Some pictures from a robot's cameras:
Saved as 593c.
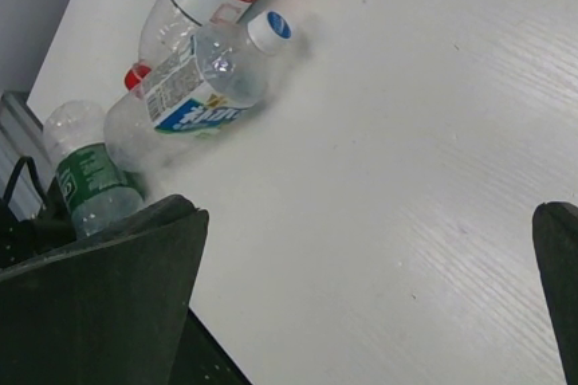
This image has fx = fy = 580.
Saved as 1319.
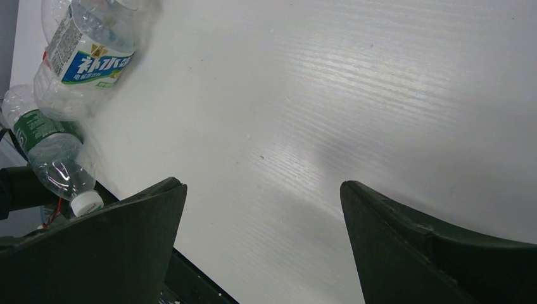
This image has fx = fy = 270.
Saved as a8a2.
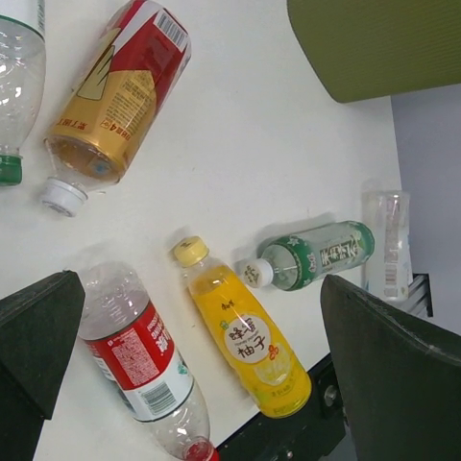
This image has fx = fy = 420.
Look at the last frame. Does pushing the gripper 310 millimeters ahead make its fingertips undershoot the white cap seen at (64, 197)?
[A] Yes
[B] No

[B]

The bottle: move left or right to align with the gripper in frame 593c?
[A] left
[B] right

[B]

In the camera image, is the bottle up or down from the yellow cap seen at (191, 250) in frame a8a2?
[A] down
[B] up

[A]

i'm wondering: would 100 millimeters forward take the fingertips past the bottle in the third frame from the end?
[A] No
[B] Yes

[A]

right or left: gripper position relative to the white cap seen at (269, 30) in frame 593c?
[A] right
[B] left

[A]

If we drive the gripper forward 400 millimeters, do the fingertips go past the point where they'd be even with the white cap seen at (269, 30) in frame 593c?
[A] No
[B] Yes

[B]

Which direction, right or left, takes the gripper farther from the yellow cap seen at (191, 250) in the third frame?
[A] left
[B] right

[B]

